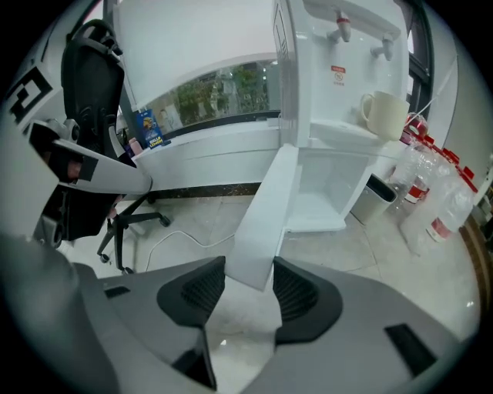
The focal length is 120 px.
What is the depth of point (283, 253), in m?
0.463
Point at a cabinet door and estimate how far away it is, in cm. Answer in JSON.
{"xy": [262, 223], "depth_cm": 12.0}
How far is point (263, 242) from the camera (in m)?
0.109
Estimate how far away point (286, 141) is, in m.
0.335
